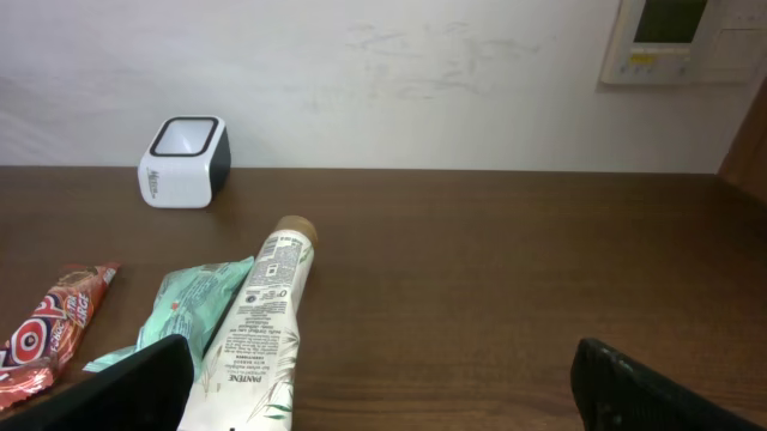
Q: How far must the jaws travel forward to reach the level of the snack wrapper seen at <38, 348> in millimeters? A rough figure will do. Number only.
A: 140
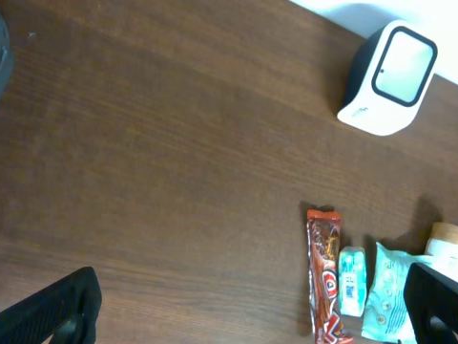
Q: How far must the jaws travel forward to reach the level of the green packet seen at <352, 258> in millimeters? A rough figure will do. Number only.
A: 231
